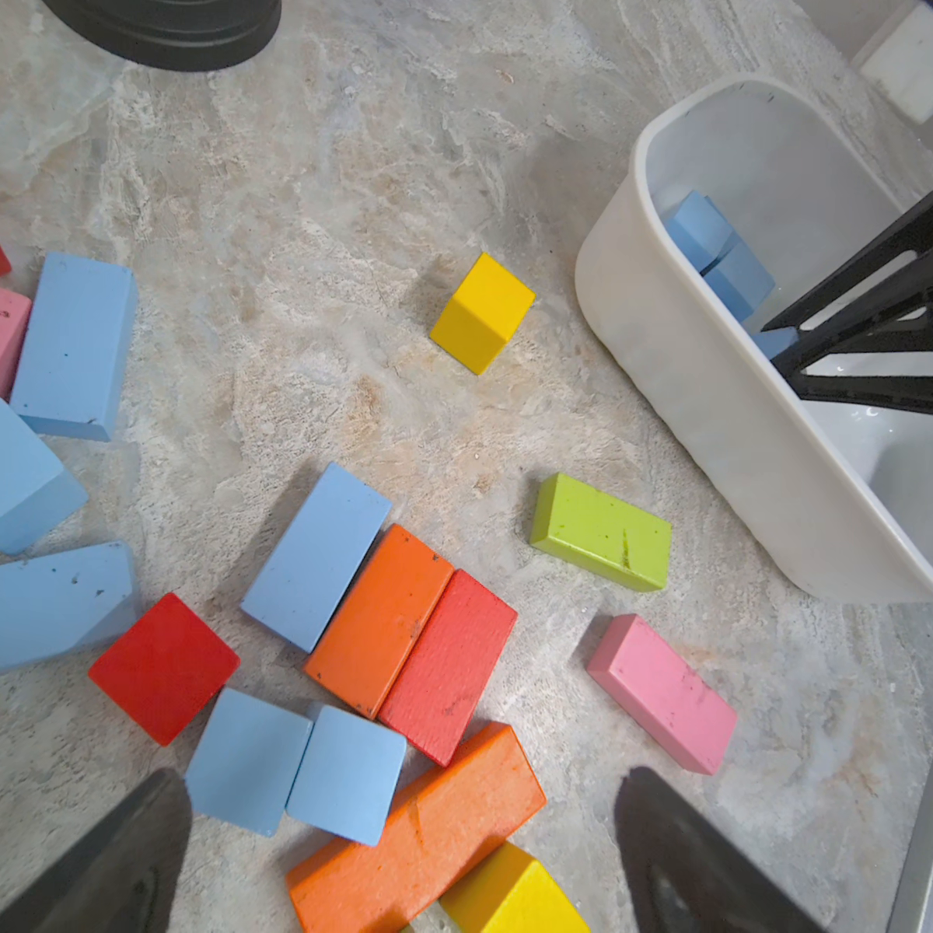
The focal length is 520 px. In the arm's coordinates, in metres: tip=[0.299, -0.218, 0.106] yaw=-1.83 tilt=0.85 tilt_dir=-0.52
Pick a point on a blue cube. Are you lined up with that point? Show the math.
Blue cube: pixel (72, 364)
Where the gripper would land if it went straight down: (344, 747)
Gap right in the picture ≈ -0.093 m
Gap up in the picture ≈ 0.110 m
Picture right, in the arm's axes = (cos(yaw), sin(yaw)) = (cos(-1.83), sin(-1.83)) = (-0.256, -0.967)
Picture up, in the arm's axes = (-sin(yaw), cos(yaw)) = (0.967, -0.256)
Move = gap right × picture right + gap up × picture up = -0.093 × (-0.256, -0.967) + 0.110 × (0.967, -0.256) = (0.130, 0.062) m
Target = tip + move = (0.299, -0.218) + (0.130, 0.062) = (0.429, -0.156) m
Distance to move = √(0.130² + 0.062²) = 0.144 m
Lined up (within 0.02 m)? 0.144 ≥ 0.02, so no
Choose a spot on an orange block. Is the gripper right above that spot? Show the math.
Orange block: pixel (358, 658)
Where the gripper would land if it went straight down: (344, 747)
Gap right in the picture ≈ 0.006 m
Gap up in the picture ≈ 0.023 m
Picture right, in the arm's axes = (cos(yaw), sin(yaw)) = (cos(-1.83), sin(-1.83)) = (-0.256, -0.967)
Picture up, in the arm's axes = (-sin(yaw), cos(yaw)) = (0.967, -0.256)
Move = gap right × picture right + gap up × picture up = 0.006 × (-0.256, -0.967) + 0.023 × (0.967, -0.256) = (0.021, -0.012) m
Target = tip + move = (0.299, -0.218) + (0.021, -0.012) = (0.320, -0.230) m
Distance to move = √(0.021² + (-0.012)²) = 0.024 m
Lined up (within 0.02 m)? 0.024 ≥ 0.02, so no
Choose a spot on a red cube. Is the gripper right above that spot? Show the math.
Red cube: pixel (171, 662)
Where the gripper would land if it went straight down: (344, 747)
Gap right in the picture ≈ -0.050 m
Gap up in the picture ≈ 0.021 m
Picture right, in the arm's axes = (cos(yaw), sin(yaw)) = (cos(-1.83), sin(-1.83)) = (-0.256, -0.967)
Picture up, in the arm's axes = (-sin(yaw), cos(yaw)) = (0.967, -0.256)
Move = gap right × picture right + gap up × picture up = -0.050 × (-0.256, -0.967) + 0.021 × (0.967, -0.256) = (0.033, 0.043) m
Target = tip + move = (0.299, -0.218) + (0.033, 0.043) = (0.332, -0.175) m
Distance to move = √(0.033² + 0.043²) = 0.054 m
Lined up (within 0.02 m)? 0.054 ≥ 0.02, so no
